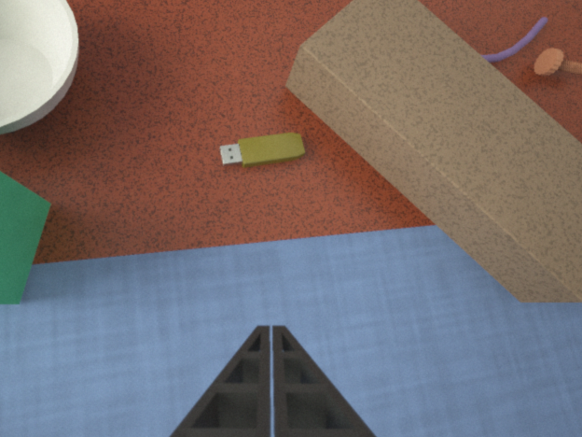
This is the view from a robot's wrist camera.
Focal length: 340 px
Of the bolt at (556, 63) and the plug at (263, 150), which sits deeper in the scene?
the bolt
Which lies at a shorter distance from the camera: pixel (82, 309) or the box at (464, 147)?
pixel (82, 309)
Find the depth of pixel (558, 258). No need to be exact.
204 mm
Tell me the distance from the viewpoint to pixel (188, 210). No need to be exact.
200 mm
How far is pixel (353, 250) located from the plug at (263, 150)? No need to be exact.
84 mm
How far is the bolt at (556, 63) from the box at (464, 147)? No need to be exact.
142 mm
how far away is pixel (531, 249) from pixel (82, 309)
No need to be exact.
247 mm
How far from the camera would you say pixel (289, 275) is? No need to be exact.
207 mm
